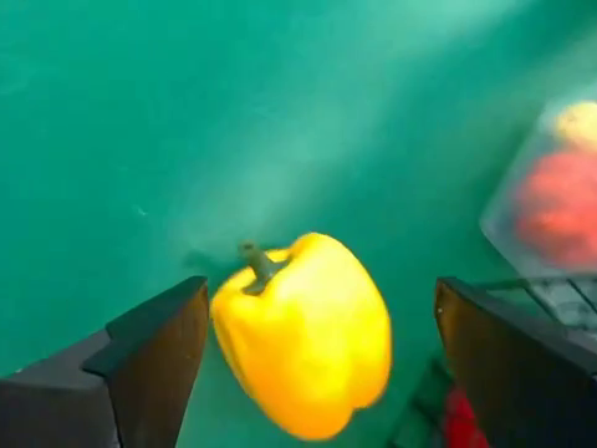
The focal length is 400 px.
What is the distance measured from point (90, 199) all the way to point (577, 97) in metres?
0.387

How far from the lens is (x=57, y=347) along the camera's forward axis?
0.178 metres

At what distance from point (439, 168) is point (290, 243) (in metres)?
0.123

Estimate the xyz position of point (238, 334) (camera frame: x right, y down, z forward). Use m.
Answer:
(-0.023, 0.042, 0.155)

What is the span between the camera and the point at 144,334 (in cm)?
7.1

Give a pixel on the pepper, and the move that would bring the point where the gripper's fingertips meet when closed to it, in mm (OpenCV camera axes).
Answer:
[307,336], offset (-4, 22, 41)

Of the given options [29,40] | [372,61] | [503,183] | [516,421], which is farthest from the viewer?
[503,183]

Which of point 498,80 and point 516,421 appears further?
point 498,80

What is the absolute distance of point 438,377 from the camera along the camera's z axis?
26.5 cm

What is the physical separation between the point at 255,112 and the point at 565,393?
0.645 ft

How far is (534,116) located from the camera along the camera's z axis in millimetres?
324

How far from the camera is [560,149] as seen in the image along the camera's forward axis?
0.281 m

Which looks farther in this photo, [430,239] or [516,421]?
[430,239]

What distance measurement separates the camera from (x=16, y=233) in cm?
17.5

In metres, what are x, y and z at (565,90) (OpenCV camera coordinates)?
(0.226, -0.113, 0.344)

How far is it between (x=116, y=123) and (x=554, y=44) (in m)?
0.353

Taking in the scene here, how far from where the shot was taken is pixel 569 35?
1.153ft

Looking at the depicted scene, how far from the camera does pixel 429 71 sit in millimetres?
282
